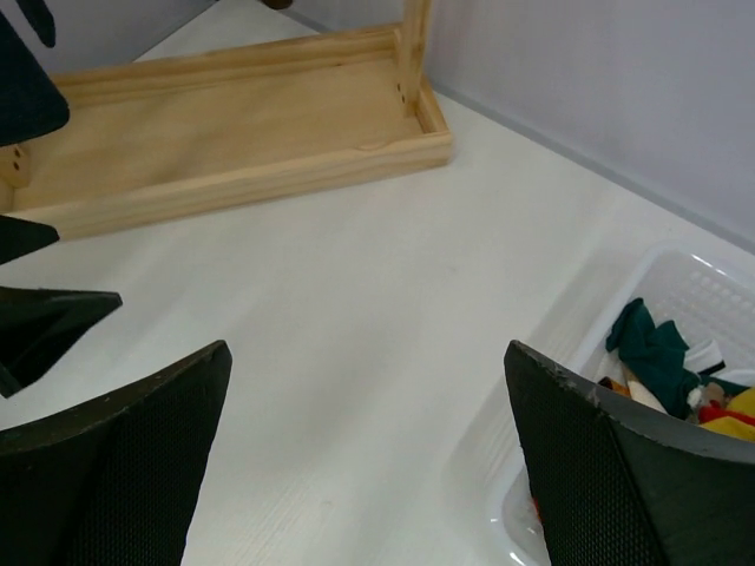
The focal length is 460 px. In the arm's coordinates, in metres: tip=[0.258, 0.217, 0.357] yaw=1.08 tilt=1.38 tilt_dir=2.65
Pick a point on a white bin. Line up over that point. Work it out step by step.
White bin: at (661, 283)
Going straight down, the gripper lands at: (359, 477)
Error right in the image ≈ 0.311 m
Error up in the image ≈ 0.182 m
Image right, in the arm's axes = (cos(yaw), sin(yaw)) = (cos(1.08), sin(1.08)) = (0.471, 0.882)
Image up, in the arm's axes = (-sin(yaw), cos(yaw)) = (-0.882, 0.471)
Move = error right × image right + error up × image up = 0.311 × (0.471, 0.882) + 0.182 × (-0.882, 0.471) = (-0.014, 0.360) m
New position = tip + move = (0.258, 0.217) + (-0.014, 0.360) = (0.244, 0.577) m
Distance to move = √((-0.014)² + 0.360²) = 0.360 m
Lined up to begin with (within 0.02 m)? 0.360 ≥ 0.02, so no
